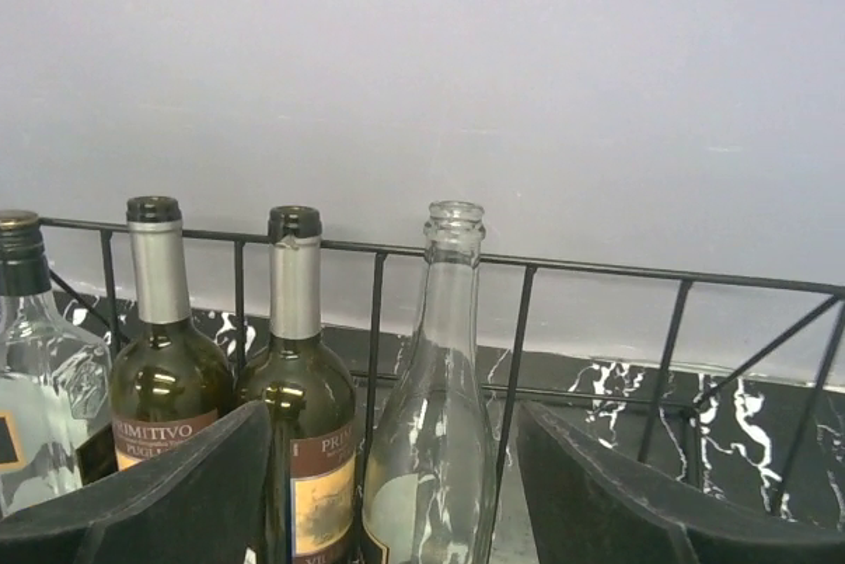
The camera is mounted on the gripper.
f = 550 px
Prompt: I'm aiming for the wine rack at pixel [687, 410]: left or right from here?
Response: right

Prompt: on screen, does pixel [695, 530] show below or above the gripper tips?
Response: below

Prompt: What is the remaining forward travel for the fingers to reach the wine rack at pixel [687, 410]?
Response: about 18.3cm

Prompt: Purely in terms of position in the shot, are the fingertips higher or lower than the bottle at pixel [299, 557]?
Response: higher

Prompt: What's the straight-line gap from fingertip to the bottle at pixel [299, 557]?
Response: about 23.2cm

